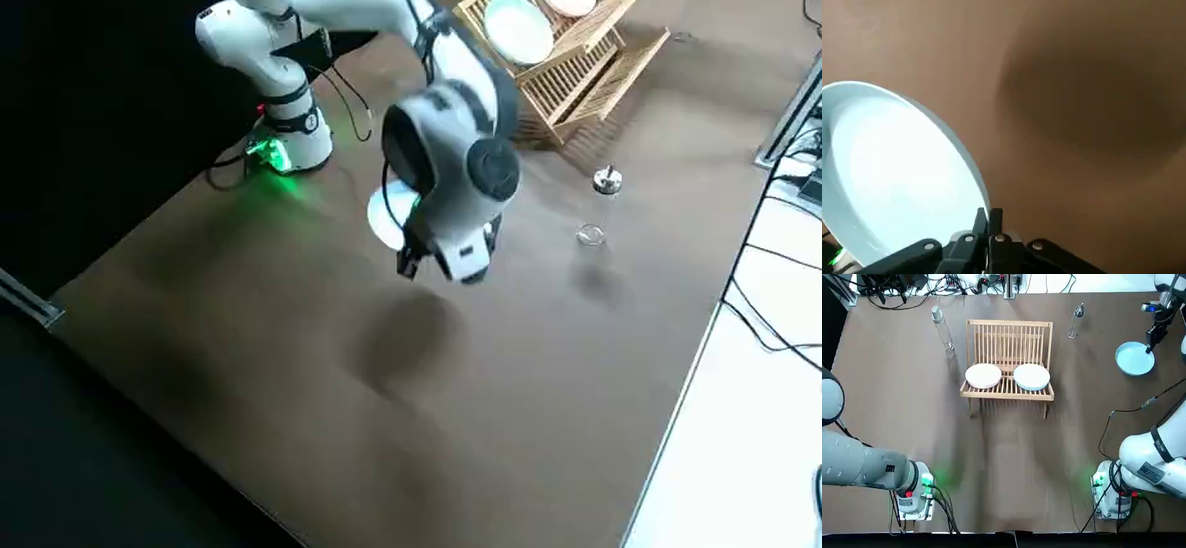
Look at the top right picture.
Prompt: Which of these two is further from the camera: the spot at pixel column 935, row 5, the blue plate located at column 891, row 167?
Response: spot at pixel column 935, row 5

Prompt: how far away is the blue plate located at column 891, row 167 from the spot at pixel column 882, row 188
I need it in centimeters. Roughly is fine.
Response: 3

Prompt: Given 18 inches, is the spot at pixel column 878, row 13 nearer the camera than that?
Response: Yes

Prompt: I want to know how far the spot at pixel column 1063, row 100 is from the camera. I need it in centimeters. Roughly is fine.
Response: 27

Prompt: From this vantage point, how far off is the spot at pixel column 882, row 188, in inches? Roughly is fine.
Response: 7

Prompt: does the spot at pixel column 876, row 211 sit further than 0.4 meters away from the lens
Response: No

